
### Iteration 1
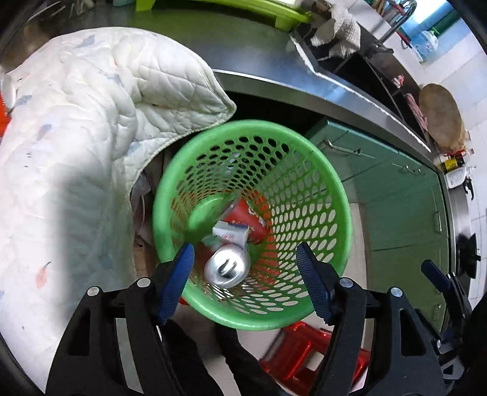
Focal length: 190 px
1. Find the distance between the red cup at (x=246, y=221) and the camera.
385 mm.

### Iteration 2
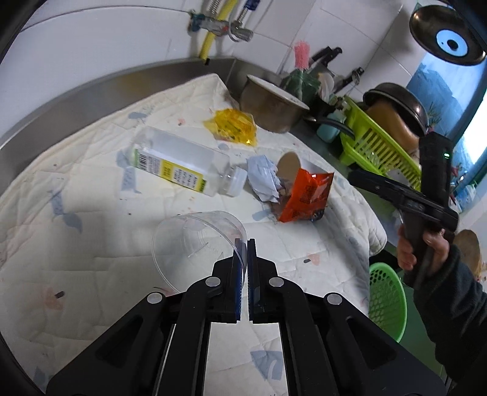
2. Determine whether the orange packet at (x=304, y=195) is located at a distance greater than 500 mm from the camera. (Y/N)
N.
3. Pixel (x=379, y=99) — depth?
419 mm.
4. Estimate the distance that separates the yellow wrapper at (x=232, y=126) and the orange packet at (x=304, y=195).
185 mm.

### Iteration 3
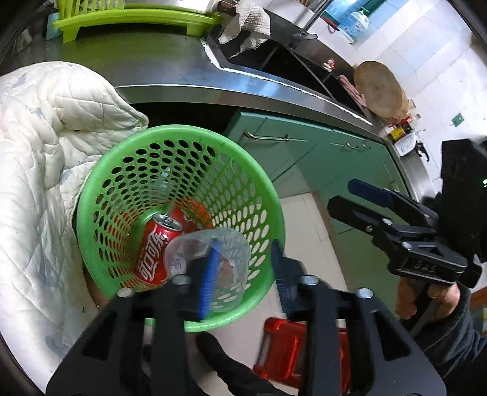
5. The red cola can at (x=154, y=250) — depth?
248 mm.
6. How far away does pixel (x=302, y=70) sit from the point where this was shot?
538 mm.
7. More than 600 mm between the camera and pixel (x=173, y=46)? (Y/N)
N.

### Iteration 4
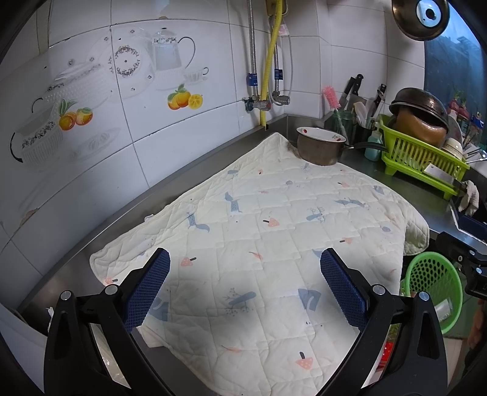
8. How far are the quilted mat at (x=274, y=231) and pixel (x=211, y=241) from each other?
137 mm.
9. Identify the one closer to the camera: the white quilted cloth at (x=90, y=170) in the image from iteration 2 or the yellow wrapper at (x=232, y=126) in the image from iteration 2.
The white quilted cloth.
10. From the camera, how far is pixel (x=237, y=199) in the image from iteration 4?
494 mm.
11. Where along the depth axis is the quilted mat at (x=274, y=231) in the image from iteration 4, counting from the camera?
399 mm.
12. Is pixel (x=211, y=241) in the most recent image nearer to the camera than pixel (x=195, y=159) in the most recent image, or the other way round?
Pixel (x=211, y=241) in the most recent image.
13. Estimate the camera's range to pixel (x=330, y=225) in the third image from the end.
313 mm.
